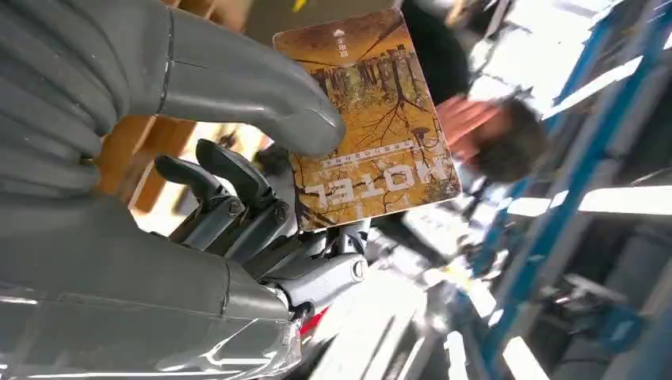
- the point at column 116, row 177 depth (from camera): 28.0 cm
